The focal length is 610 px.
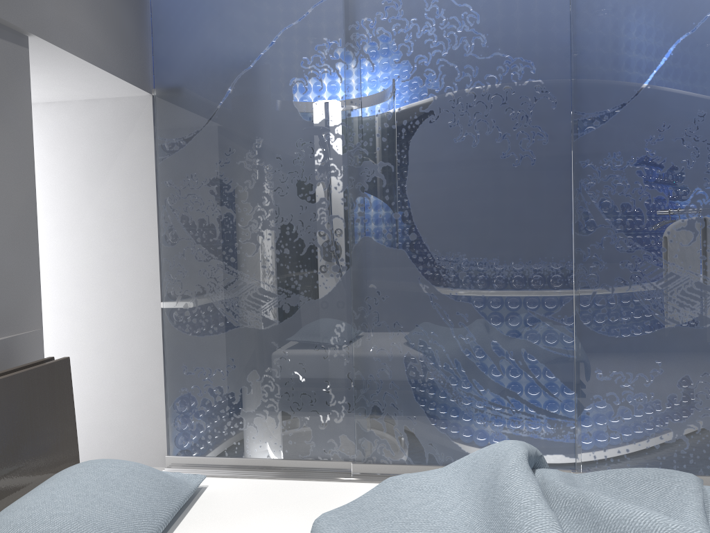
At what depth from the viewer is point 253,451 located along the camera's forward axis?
3231 mm

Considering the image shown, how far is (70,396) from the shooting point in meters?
2.15

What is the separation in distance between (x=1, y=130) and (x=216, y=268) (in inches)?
50.2

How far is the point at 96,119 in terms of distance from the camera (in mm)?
3309

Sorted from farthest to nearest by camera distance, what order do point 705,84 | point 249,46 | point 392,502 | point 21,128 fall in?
1. point 249,46
2. point 705,84
3. point 21,128
4. point 392,502

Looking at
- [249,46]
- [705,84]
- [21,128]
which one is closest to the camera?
[21,128]

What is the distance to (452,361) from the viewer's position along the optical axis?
302 centimetres

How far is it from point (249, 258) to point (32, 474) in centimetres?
151

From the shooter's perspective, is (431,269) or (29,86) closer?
(29,86)

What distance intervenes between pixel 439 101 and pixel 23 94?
5.86 feet

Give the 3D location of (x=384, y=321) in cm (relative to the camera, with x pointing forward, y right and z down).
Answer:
(306, 15, 27)

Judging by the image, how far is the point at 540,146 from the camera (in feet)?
9.54

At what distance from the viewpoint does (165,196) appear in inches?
128

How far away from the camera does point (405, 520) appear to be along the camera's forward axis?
164 cm

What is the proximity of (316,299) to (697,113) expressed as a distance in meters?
1.98

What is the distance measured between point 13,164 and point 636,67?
8.65 ft

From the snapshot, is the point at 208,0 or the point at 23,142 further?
the point at 208,0

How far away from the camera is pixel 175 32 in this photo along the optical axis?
10.5ft

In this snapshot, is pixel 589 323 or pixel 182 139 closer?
pixel 589 323

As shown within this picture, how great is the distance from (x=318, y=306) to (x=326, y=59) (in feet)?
4.07

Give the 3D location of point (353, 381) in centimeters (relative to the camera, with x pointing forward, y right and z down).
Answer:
(311, -1, 58)

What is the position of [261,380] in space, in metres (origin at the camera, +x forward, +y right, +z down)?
(3.21, -0.49, 0.59)

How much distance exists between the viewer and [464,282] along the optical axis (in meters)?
2.99
